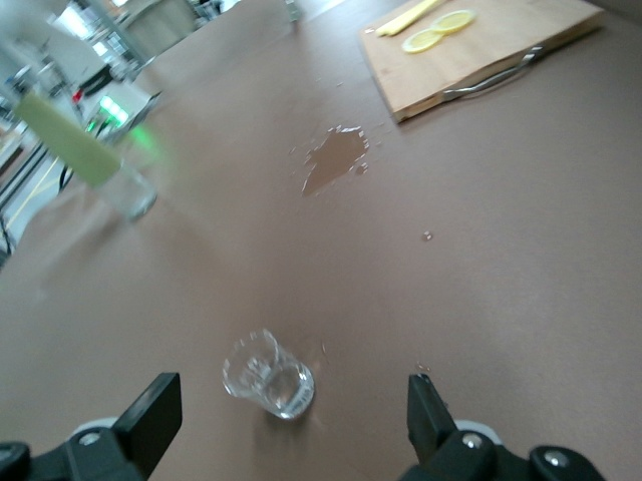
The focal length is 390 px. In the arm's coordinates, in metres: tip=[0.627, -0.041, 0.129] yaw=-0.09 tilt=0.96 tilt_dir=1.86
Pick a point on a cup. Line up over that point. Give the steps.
Cup: pixel (262, 373)
Going straight down, the gripper lands at: (402, 455)
Gap right in the image: about -0.112 m
Gap up in the image: about 0.078 m
Image right, in the arm's axes = (cos(yaw), sin(yaw)) = (cos(-0.09), sin(-0.09)) = (0.996, -0.090)
Image up, in the arm's axes = (-sin(yaw), cos(yaw)) = (0.090, 0.996)
Move = gap right * image right + gap up * image up = -0.112 * (0.996, -0.090) + 0.078 * (0.090, 0.996) = (-0.105, 0.088) m
Goal = tip + move = (0.627, -0.041) + (-0.105, 0.088) = (0.522, 0.047) m
Distance to move = sqrt((-0.105)^2 + 0.088^2) = 0.137 m
Lined up before moving (within 0.02 m)? 0.137 >= 0.02, so no
